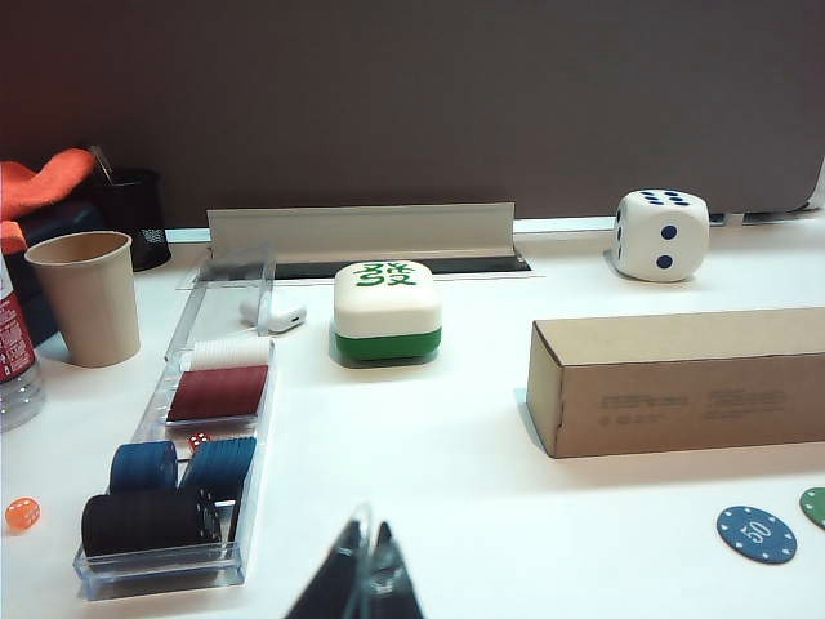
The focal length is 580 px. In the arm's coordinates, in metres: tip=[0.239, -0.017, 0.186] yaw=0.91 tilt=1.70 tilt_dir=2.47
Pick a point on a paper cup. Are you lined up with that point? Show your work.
Paper cup: pixel (84, 270)
Where the gripper would land if lowered straight down: below the image
Gap right in the image ~ -0.245 m
Gap up in the image ~ 0.336 m
Image right, in the arm's axes = (cos(yaw), sin(yaw)) = (cos(0.91), sin(0.91)) = (0.614, 0.790)
Image up, in the arm's axes = (-sin(yaw), cos(yaw)) = (-0.790, 0.614)
Move = gap right * image right + gap up * image up = -0.245 * (0.614, 0.790) + 0.336 * (-0.790, 0.614) = (-0.416, 0.013) m
Goal = tip + move = (0.239, -0.017) + (-0.416, 0.013) = (-0.177, -0.004) m
Distance to move = sqrt((-0.416)**2 + 0.013**2) = 0.416 m
Lined up (within 0.02 m)? 0.416 >= 0.02, so no
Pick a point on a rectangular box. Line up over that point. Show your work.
Rectangular box: pixel (714, 379)
Where the gripper would land if lowered straight down: below the image
Gap right in the image ~ 0.181 m
Gap up in the image ~ 0.247 m
Image right, in the arm's axes = (cos(yaw), sin(yaw)) = (cos(0.91), sin(0.91)) = (0.614, 0.790)
Image up, in the arm's axes = (-sin(yaw), cos(yaw)) = (-0.790, 0.614)
Move = gap right * image right + gap up * image up = 0.181 * (0.614, 0.790) + 0.247 * (-0.790, 0.614) = (-0.084, 0.295) m
Goal = tip + move = (0.239, -0.017) + (-0.084, 0.295) = (0.155, 0.278) m
Distance to move = sqrt((-0.084)**2 + 0.295**2) = 0.307 m
Already lined up (within 0.02 m)? 0.307 >= 0.02, so no
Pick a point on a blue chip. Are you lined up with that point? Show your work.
Blue chip: pixel (752, 531)
Where the gripper would land if lowered straight down: below the image
Gap right in the image ~ 0.176 m
Gap up in the image ~ 0.176 m
Image right, in the arm's axes = (cos(yaw), sin(yaw)) = (cos(0.91), sin(0.91)) = (0.614, 0.790)
Image up, in the arm's axes = (-sin(yaw), cos(yaw)) = (-0.790, 0.614)
Move = gap right * image right + gap up * image up = 0.176 * (0.614, 0.790) + 0.176 * (-0.790, 0.614) = (-0.031, 0.247) m
Goal = tip + move = (0.239, -0.017) + (-0.031, 0.247) = (0.208, 0.230) m
Distance to move = sqrt((-0.031)**2 + 0.247**2) = 0.249 m
Lined up (within 0.02 m)? 0.249 >= 0.02, so no
